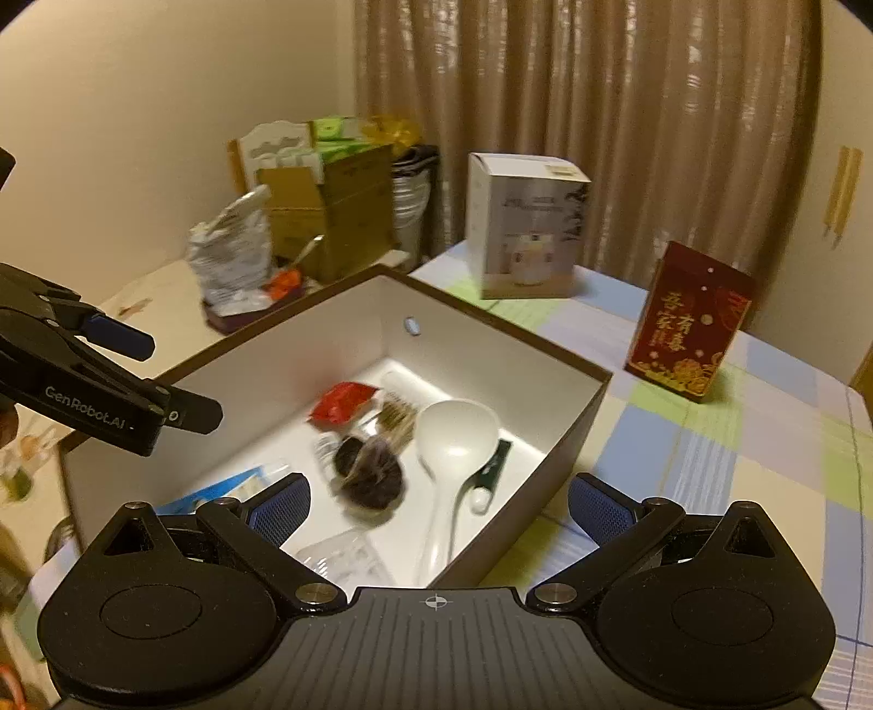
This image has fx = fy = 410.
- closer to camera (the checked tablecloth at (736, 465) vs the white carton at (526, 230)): checked tablecloth
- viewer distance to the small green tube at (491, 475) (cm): 34.0
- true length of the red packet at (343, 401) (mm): 55
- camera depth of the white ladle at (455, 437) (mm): 360
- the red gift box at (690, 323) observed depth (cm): 37.2
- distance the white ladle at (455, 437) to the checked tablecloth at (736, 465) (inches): 12.3
